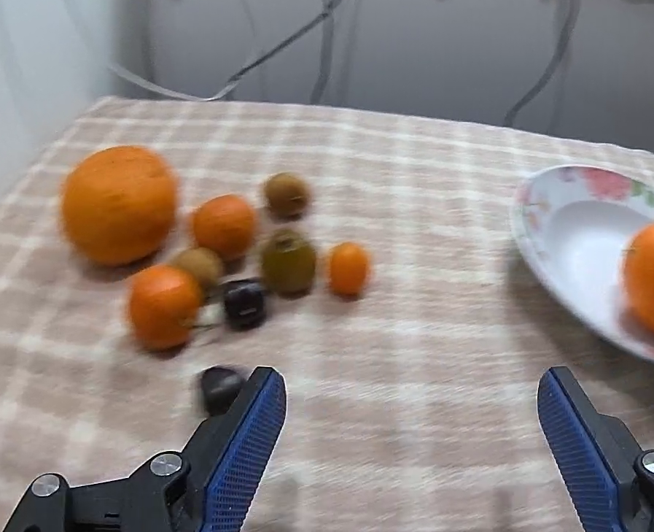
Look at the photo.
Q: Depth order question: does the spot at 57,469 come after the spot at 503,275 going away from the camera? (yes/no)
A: No.
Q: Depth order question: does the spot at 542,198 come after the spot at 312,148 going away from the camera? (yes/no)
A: No.
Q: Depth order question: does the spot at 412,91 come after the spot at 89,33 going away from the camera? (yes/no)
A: Yes.
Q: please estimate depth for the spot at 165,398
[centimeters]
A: 18.5 cm.
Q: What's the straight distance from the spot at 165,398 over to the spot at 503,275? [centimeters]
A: 19.2 cm.
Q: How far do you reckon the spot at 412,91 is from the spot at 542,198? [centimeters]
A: 32.0 cm.
